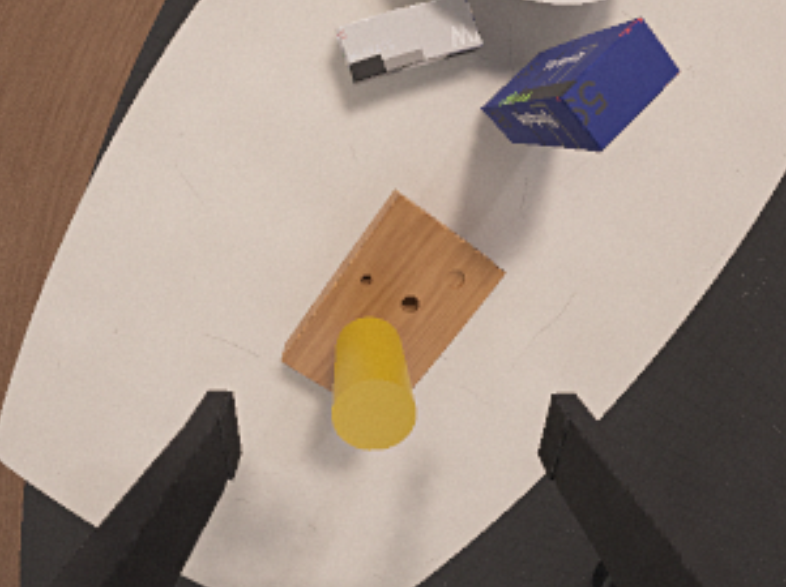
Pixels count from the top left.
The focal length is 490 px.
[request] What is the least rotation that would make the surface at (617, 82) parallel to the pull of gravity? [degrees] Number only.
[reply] 90
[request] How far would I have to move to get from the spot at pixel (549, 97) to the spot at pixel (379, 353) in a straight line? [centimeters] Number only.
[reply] 11
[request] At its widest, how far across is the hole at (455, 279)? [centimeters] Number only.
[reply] 1
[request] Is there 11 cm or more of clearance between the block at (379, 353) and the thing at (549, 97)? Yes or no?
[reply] No
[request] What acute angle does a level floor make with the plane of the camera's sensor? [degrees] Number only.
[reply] 19
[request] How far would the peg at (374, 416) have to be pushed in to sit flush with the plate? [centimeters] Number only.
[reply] 6
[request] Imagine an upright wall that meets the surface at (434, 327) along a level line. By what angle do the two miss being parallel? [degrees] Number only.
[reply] 90
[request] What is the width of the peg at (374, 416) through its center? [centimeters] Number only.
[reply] 3
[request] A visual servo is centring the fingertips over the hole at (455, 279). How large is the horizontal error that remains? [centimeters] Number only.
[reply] 4
